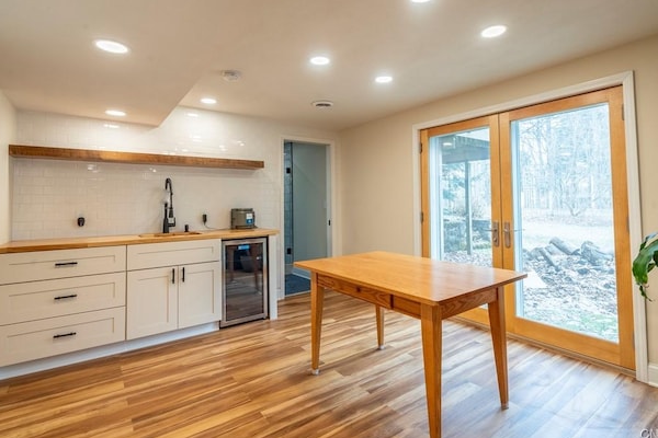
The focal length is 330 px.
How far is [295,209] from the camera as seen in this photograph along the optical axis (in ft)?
19.3

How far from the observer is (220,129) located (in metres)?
3.91

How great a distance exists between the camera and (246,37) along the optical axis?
213 cm

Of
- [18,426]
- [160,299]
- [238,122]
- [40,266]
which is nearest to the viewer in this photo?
[18,426]

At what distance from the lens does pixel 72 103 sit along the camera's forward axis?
9.05 ft

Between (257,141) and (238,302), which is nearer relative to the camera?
(238,302)

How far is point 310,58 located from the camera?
2.45 meters

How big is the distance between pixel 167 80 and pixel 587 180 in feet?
10.6

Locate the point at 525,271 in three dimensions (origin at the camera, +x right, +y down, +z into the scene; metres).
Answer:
(1.79, 0.47, 2.97)

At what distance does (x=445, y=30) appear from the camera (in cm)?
206

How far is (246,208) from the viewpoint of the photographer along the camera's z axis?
4.08 metres

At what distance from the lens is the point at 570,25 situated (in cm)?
202

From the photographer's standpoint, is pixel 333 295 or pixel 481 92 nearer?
pixel 481 92

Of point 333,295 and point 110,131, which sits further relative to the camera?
point 333,295

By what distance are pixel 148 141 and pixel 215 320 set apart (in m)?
1.99

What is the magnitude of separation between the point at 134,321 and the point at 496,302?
2824 mm

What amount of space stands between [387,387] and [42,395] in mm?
2274

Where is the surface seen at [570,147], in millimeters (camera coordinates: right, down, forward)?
(1949, -581, 2609)

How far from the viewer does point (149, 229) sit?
348 cm

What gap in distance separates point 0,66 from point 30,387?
2126 millimetres

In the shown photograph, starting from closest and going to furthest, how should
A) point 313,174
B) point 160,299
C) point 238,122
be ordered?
1. point 160,299
2. point 238,122
3. point 313,174

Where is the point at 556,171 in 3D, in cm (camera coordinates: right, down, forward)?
(190, -40, 270)

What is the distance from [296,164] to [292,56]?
11.2ft
